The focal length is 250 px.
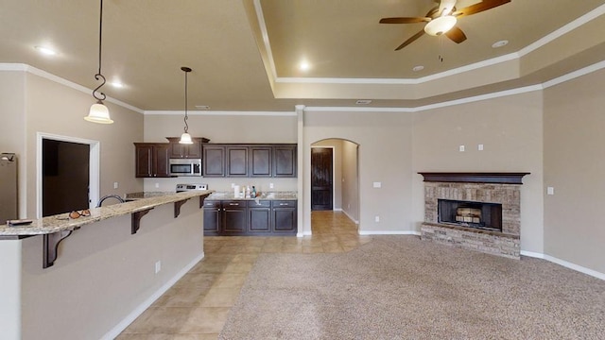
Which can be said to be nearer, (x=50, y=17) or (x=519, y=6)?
(x=50, y=17)

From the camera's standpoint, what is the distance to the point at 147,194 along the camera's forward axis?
5707mm

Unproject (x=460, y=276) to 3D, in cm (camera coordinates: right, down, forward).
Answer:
(216, 145, 337)

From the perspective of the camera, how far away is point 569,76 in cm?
372

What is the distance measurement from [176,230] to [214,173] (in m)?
2.54

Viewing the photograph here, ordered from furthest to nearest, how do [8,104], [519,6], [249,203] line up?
[249,203], [8,104], [519,6]

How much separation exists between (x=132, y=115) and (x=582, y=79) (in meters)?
8.09

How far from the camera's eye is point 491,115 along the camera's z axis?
4641 millimetres

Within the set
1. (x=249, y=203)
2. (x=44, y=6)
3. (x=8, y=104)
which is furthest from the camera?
(x=249, y=203)

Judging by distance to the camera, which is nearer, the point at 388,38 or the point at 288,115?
the point at 388,38

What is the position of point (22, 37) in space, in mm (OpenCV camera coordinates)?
(-3040, -1440, 2682)

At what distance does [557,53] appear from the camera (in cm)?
333

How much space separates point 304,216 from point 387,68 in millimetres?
3434

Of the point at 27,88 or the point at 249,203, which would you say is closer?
the point at 27,88

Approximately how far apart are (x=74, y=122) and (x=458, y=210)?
723 cm

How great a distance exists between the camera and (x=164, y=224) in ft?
9.75

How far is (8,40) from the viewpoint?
2.73 meters

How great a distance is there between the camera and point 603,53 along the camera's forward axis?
10.1 feet

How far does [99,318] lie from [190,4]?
2.75 metres

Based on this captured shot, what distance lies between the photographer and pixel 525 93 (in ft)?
14.1

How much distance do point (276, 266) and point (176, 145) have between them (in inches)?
145

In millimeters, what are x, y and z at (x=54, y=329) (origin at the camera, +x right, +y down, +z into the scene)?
(-1649, 1059, 1644)

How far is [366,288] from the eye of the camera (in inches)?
119
